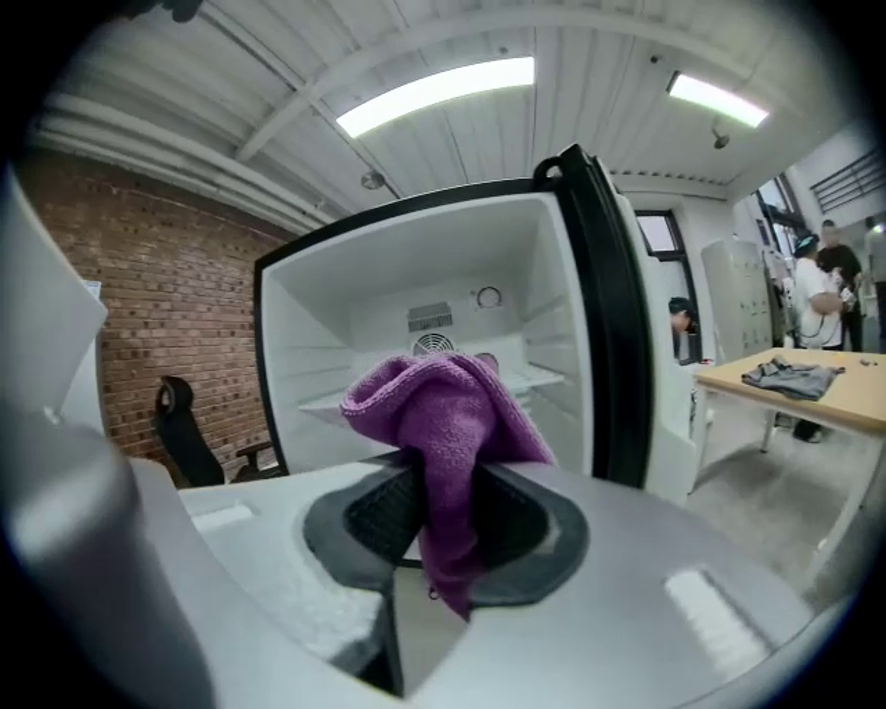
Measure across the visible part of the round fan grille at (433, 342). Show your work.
Real span ≈ 6.8 cm
Edges: (413, 346), (448, 340)
Apparent span = √((448 - 413)² + (346 - 340)²) = 36 px
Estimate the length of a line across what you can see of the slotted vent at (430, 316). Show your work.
Real span ≈ 8.3 cm
Edges: (408, 321), (450, 313)
Apparent span = √((450 - 408)² + (321 - 313)²) = 43 px
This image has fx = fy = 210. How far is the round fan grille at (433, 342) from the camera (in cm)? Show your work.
Distance from the camera = focal length × real span / apparent span = 210 × 6.8 / 36 = 39.7 cm
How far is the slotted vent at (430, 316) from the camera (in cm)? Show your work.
Distance from the camera = focal length × real span / apparent span = 210 × 8.3 / 43 = 40.5 cm
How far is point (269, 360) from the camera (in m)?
0.222
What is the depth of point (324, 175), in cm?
138.0
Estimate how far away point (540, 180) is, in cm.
15.9
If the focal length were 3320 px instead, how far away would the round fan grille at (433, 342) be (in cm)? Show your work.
Distance from the camera = focal length × real span / apparent span = 3320 × 6.8 / 36 = 627.1 cm
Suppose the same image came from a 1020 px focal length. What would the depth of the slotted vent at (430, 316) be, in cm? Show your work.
Distance from the camera = focal length × real span / apparent span = 1020 × 8.3 / 43 = 196.9 cm
